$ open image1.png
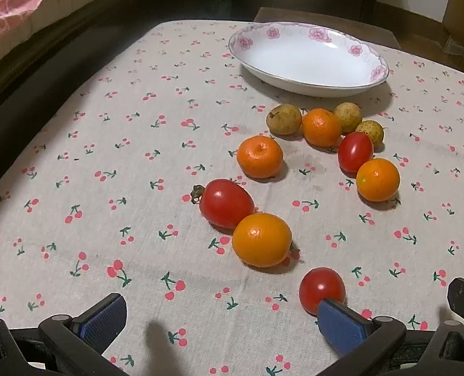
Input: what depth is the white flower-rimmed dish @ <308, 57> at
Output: 14.7 in
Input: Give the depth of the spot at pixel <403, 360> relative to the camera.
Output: 3.1 in
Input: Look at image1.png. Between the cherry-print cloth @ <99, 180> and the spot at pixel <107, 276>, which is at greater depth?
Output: the cherry-print cloth @ <99, 180>
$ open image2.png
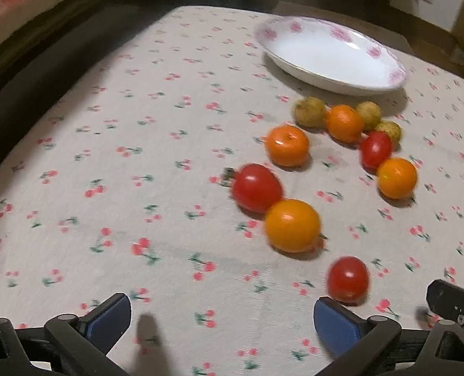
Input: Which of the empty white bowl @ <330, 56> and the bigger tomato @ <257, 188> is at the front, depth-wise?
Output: the bigger tomato
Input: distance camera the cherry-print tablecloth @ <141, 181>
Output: 8.8 in
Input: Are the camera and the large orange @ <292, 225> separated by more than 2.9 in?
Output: yes
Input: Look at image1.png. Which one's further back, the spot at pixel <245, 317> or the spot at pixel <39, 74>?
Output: the spot at pixel <39, 74>
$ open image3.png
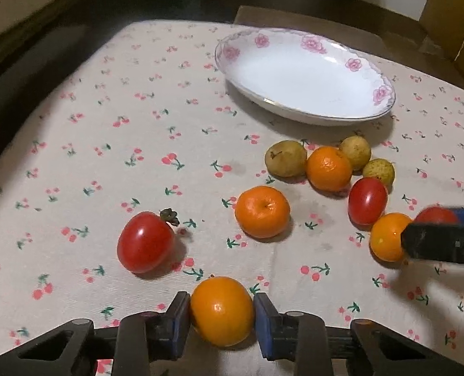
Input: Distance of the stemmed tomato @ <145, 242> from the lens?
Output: 6.5 in
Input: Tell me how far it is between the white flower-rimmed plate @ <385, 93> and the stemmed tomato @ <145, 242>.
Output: 10.7 in
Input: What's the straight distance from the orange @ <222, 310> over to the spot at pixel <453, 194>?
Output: 10.0 in
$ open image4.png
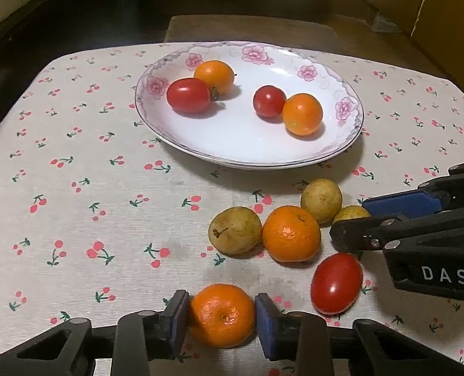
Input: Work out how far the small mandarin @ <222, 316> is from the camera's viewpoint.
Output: 5.3 in
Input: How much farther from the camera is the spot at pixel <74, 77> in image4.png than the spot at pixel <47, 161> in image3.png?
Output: 3.5 in
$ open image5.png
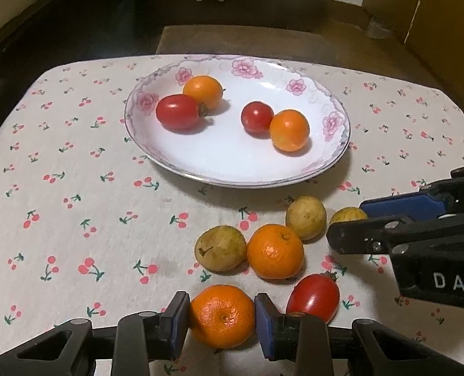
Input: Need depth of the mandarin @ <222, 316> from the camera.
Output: 5.3 in
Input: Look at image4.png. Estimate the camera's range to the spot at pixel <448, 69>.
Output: 30.8 in
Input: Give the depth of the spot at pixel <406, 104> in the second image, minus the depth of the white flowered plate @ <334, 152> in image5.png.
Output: 4.2 in
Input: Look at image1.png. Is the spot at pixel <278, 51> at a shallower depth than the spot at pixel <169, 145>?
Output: no
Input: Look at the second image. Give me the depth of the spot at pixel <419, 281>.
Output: 7.4 in
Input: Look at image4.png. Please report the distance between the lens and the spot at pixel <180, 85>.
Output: 9.6 in
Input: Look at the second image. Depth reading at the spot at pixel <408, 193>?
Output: 8.6 in
